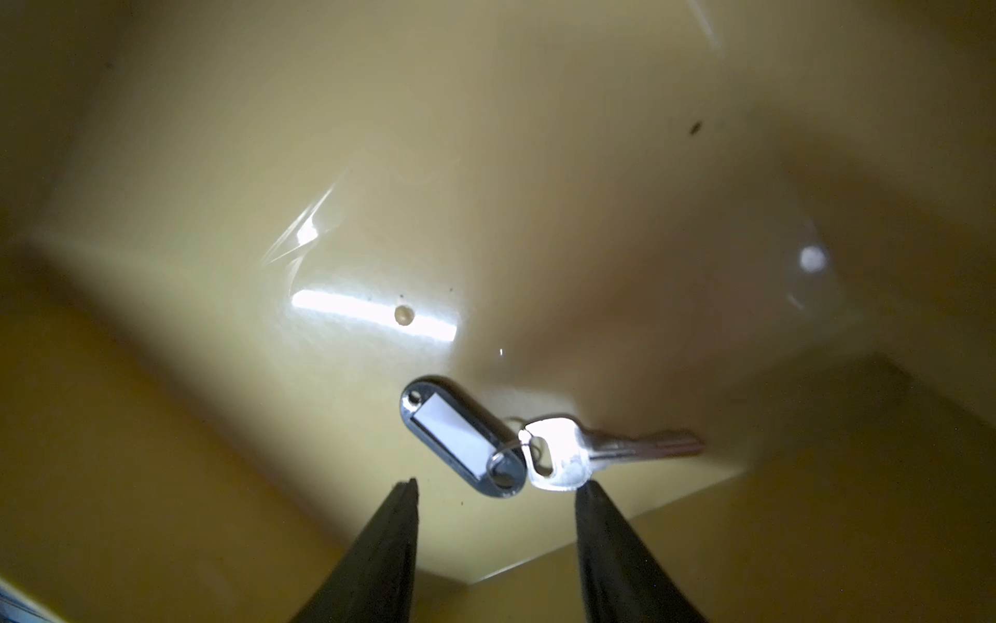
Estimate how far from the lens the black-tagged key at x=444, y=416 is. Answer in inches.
4.5 inches.

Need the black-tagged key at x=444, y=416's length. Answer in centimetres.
5.0 centimetres.

